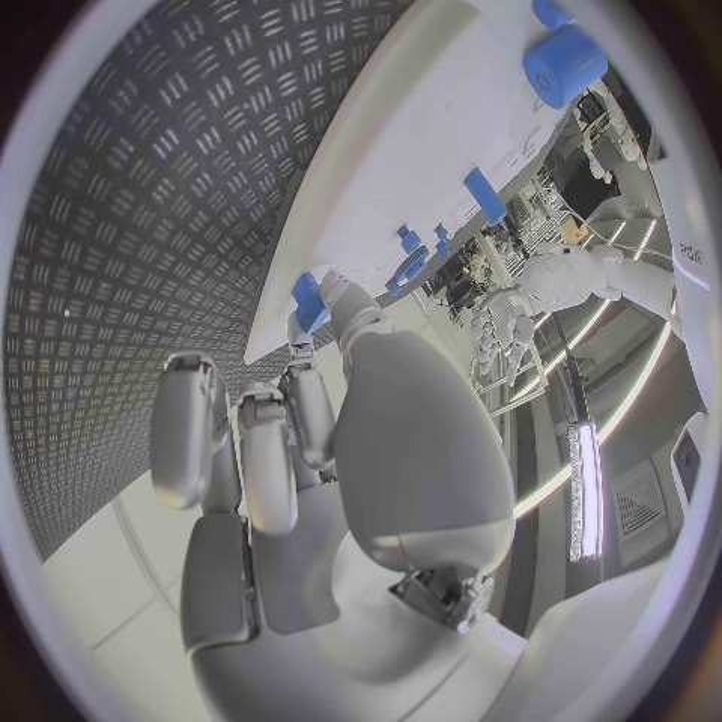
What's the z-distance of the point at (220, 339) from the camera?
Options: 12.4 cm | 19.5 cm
12.4 cm
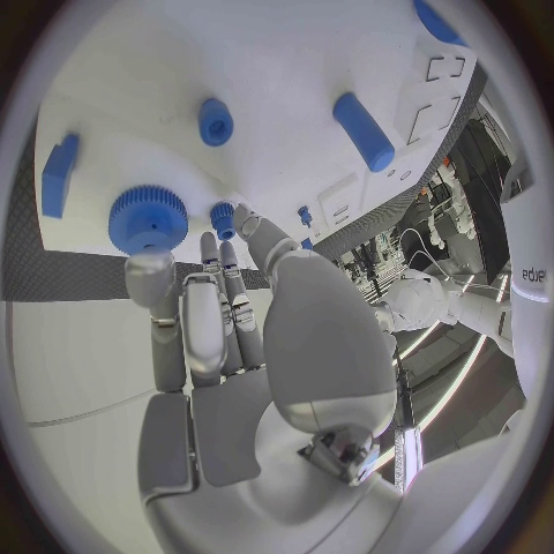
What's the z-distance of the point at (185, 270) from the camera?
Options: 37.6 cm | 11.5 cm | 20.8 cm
20.8 cm
